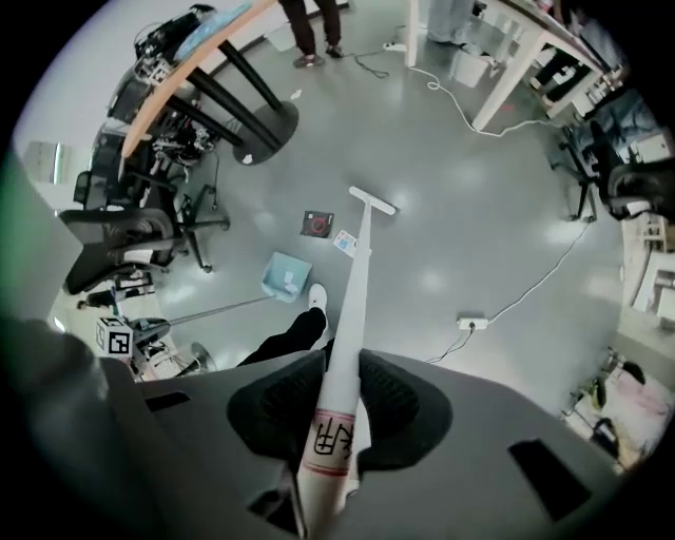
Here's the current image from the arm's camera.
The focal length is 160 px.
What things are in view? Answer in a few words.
Tables, office chairs, cables, a blue dustpan, a white pole, people's legs

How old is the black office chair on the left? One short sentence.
I can't tell its age from the photo.

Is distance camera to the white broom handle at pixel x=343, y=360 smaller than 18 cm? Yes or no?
yes

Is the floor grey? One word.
Yes

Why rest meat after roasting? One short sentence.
Resting helps the meat keep its juices when it is cut.

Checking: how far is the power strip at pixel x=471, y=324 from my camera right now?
around 71.7 cm

